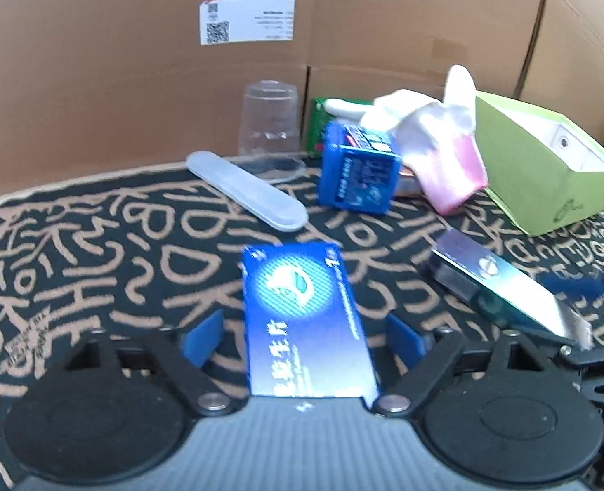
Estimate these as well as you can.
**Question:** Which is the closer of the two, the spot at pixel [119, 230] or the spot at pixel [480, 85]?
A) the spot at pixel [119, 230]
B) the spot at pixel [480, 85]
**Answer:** A

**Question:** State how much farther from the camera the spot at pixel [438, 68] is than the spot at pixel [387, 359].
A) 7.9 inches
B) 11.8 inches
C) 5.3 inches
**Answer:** C

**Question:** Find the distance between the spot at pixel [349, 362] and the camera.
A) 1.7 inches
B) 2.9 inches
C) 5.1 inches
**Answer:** C

